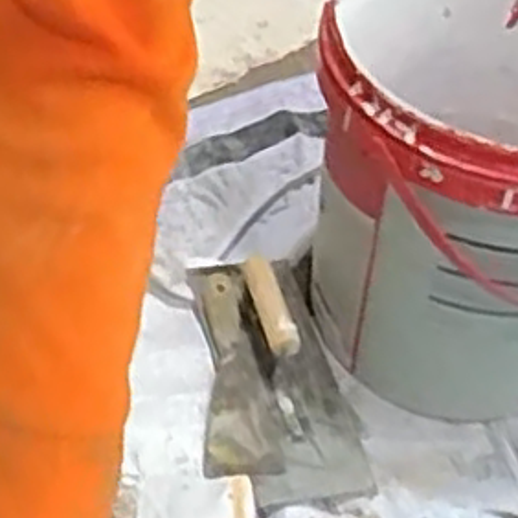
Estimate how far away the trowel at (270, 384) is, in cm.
100.1
